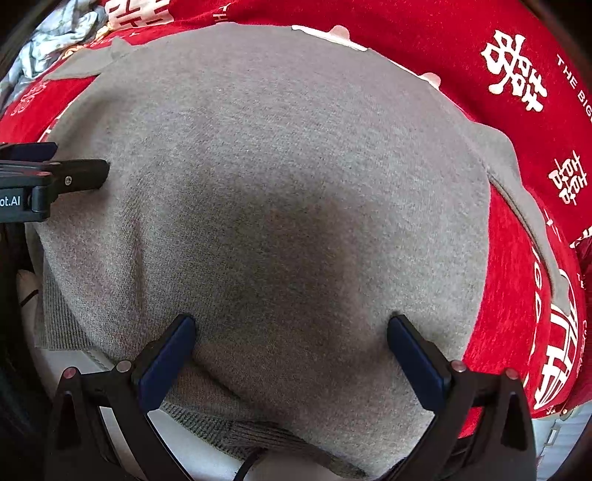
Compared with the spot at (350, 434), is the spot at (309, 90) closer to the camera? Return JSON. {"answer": false}
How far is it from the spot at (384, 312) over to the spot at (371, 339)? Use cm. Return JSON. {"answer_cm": 1.6}
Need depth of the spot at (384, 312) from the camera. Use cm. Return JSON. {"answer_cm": 10.9}
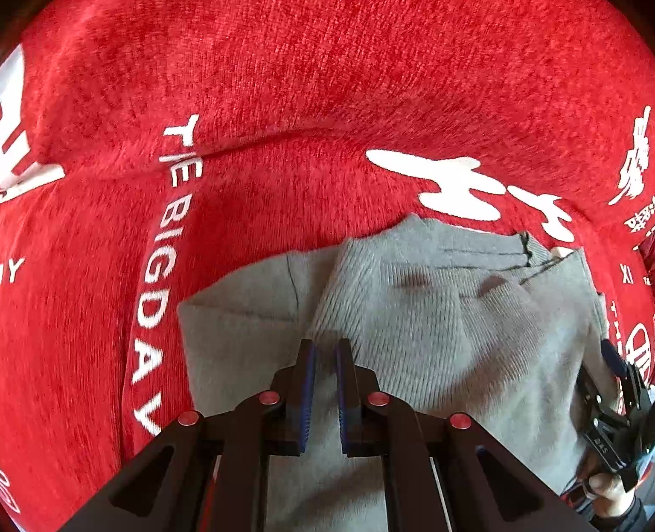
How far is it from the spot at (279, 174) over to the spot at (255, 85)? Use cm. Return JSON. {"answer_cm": 8.2}
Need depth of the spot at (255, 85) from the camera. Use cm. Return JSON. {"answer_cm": 13.1}
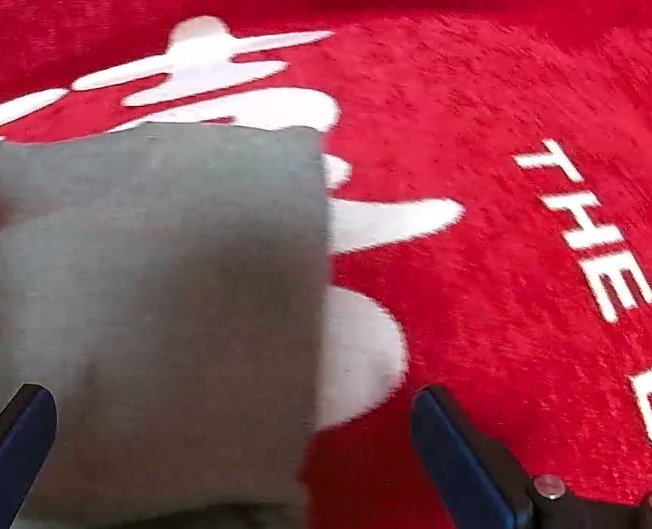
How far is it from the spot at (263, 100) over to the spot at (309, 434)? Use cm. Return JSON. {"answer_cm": 18.8}
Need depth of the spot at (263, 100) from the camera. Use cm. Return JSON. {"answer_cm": 24.6}
